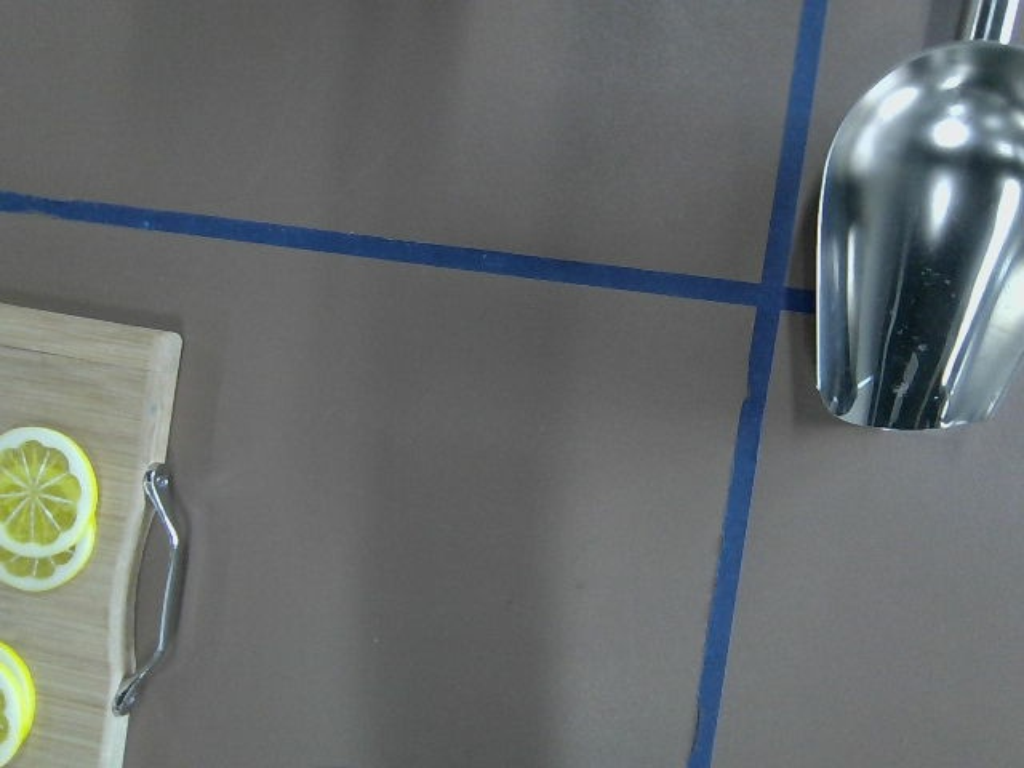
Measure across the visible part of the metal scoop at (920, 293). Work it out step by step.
Actual size ≈ 14.2 cm
Endpoints: (920, 55), (920, 428)
Size in the image = 428 − 55 = 373 px
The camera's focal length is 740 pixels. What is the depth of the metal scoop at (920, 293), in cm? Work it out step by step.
Depth = focal length × actual size / size in the image = 740 × 14.2 / 373 = 28.2 cm
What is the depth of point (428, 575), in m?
0.339
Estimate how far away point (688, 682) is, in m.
0.327
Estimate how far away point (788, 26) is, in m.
0.316
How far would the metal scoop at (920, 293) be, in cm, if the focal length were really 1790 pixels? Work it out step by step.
Depth = focal length × actual size / size in the image = 1790 × 14.2 / 373 = 68.1 cm
